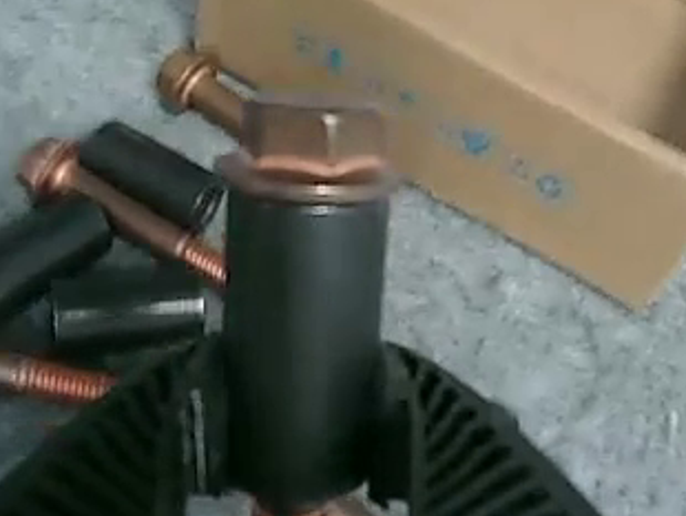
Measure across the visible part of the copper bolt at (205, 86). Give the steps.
Actual size ~ 1.6 cm
Edges: (195, 110), (216, 61)
Size in pixels = sqrt((216 - 195)**2 + (110 - 61)**2) = 53 px
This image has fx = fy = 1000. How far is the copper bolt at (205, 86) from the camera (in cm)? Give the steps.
Distance = focal length * actual size / size in pixels = 1000 * 1.6 / 53 = 30.2 cm
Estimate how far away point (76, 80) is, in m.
0.284
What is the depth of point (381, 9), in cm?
24.9
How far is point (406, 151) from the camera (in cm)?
27.4
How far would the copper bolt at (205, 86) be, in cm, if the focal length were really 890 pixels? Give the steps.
Distance = focal length * actual size / size in pixels = 890 * 1.6 / 53 = 26.9 cm
